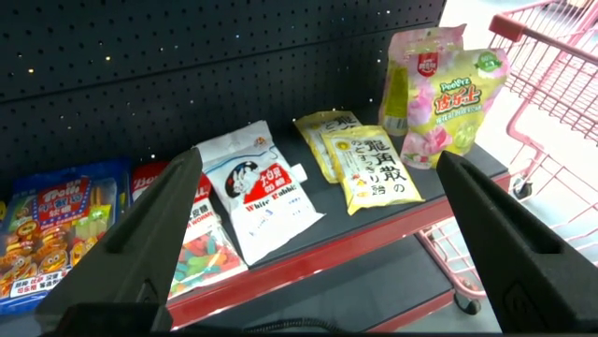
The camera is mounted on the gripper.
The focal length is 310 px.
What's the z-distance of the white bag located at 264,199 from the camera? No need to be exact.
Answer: It's 19 inches away.
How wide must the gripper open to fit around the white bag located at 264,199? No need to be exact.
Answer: It measures about 5 inches.
